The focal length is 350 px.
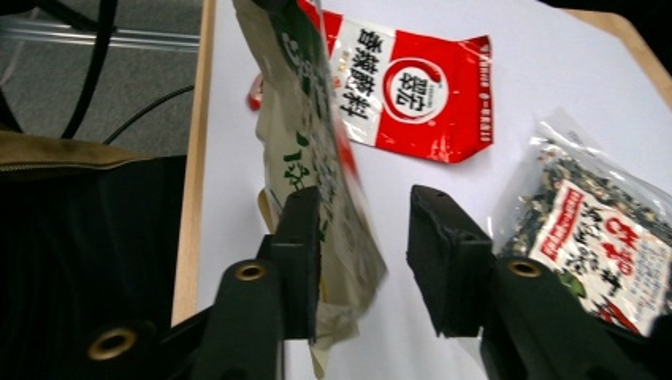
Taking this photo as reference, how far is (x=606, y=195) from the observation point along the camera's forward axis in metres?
0.296

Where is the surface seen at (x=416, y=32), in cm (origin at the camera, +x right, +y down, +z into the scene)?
(8.9, -17.4, 37.8)

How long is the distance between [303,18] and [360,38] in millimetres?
261

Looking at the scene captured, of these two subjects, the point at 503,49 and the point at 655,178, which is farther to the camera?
the point at 503,49

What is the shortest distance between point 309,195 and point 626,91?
1.553 ft

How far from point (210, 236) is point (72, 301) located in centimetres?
13.6

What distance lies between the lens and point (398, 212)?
0.888ft

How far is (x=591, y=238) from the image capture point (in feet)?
0.888

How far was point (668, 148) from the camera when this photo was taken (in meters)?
0.362

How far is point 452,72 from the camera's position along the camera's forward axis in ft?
1.119

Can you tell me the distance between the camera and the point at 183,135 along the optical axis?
1045mm

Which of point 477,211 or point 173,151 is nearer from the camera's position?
point 477,211

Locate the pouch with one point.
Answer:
(311, 149)

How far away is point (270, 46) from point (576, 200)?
283 millimetres

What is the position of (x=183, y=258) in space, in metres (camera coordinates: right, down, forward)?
(-0.103, 0.047, 0.233)

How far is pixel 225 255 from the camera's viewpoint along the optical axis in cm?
23.4

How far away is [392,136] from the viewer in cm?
30.3
